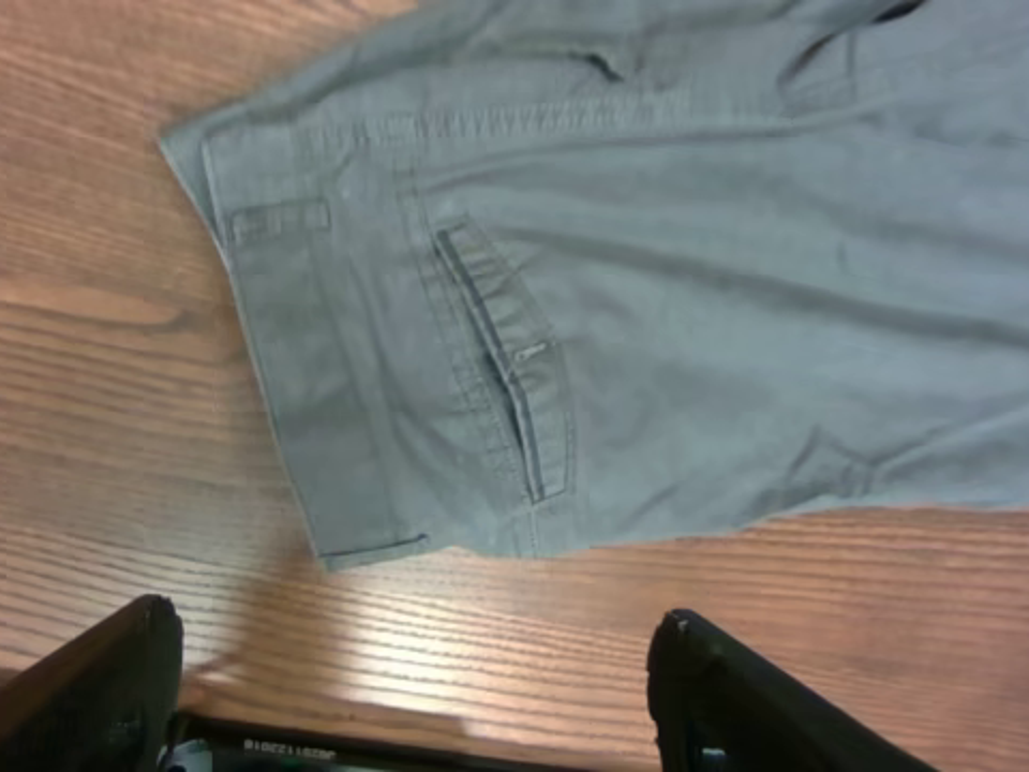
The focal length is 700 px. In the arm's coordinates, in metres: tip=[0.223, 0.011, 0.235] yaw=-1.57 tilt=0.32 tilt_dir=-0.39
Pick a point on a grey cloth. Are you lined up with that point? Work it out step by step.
Grey cloth: pixel (663, 249)
Going straight down, the gripper lands at: (355, 373)
Offset right in the picture ≈ 0.152 m
Offset up in the picture ≈ 0.062 m
Picture right, in the arm's axes = (cos(yaw), sin(yaw)) = (cos(-1.57), sin(-1.57)) = (0.001, -1.000)
Picture up, in the arm's axes = (-sin(yaw), cos(yaw)) = (1.000, 0.001)
Move = offset right × picture right + offset up × picture up = 0.152 × (0.001, -1.000) + 0.062 × (1.000, 0.001) = (0.062, -0.152) m
New position = tip + move = (0.223, 0.011) + (0.062, -0.152) = (0.285, -0.141) m
Distance to move = √(0.062² + (-0.152)²) = 0.164 m
Lined up (within 0.02 m)? 0.164 ≥ 0.02, so no
